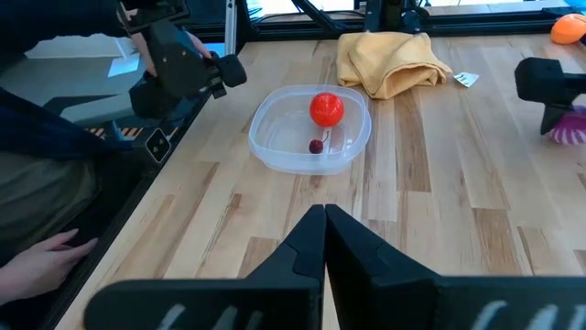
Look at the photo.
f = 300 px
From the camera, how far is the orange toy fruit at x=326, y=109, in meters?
Around 0.461 meters.
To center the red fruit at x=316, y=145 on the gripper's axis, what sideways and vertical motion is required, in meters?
Right by 0.017 meters and down by 0.074 meters.
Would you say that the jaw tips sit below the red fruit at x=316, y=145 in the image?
Yes.
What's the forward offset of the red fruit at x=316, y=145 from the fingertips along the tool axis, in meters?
Around 0.337 meters.
